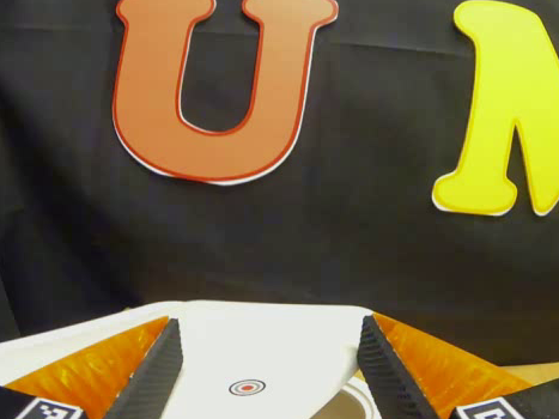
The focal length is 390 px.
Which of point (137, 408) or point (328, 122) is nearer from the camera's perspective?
point (137, 408)

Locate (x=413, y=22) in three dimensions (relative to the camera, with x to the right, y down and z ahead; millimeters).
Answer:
(160, -246, 381)

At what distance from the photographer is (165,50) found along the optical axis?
0.422 metres

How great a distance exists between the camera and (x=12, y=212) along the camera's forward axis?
504 millimetres

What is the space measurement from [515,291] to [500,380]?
18.67 inches

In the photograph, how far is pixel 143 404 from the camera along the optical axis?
0.318ft

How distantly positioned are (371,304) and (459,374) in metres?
0.414

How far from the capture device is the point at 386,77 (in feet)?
1.328

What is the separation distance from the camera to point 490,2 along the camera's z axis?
13.93 inches

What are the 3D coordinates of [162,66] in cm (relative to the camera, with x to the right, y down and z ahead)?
(-14.7, -19.8, 42.7)

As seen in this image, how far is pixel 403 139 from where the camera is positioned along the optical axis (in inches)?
16.69

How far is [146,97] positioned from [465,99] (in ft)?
1.288

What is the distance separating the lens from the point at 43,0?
0.401 meters

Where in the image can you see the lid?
(235,396)

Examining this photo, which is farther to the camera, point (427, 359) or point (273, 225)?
point (273, 225)

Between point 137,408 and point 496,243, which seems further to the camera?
point 496,243

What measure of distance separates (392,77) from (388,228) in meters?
0.206

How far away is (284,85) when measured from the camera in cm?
42.1
